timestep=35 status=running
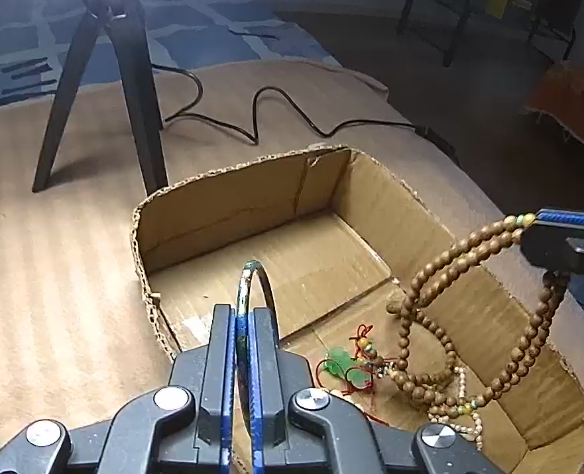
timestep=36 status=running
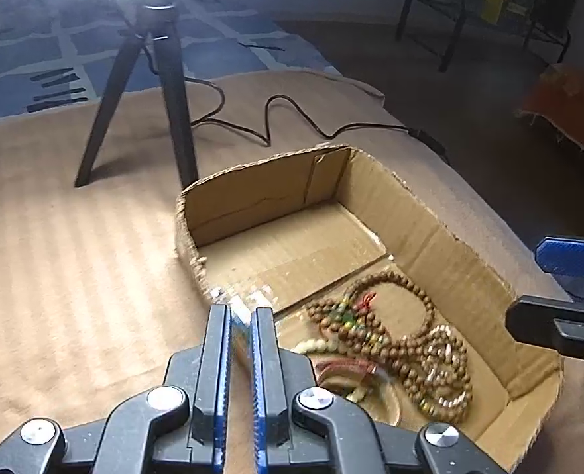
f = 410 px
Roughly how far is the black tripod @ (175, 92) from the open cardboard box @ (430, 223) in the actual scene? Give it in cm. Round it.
22 centimetres
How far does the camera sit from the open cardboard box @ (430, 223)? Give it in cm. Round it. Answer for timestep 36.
30 centimetres
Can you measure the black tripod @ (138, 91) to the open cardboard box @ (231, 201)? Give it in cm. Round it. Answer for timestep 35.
9 centimetres
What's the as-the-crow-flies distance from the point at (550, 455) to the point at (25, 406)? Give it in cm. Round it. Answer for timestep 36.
38 centimetres
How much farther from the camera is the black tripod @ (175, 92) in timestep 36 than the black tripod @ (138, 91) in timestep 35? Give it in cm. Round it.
6 centimetres
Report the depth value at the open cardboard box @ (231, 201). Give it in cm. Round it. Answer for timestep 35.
25 centimetres
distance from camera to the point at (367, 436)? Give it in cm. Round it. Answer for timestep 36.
7 centimetres
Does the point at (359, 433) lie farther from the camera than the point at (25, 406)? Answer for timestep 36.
nope
